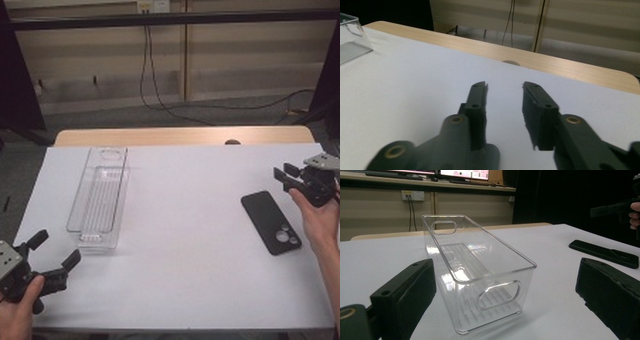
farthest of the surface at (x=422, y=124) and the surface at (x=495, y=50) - the surface at (x=495, y=50)
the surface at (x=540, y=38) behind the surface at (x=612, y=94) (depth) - 117 cm
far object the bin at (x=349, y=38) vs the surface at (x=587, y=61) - the surface at (x=587, y=61)
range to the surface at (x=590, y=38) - 126 cm
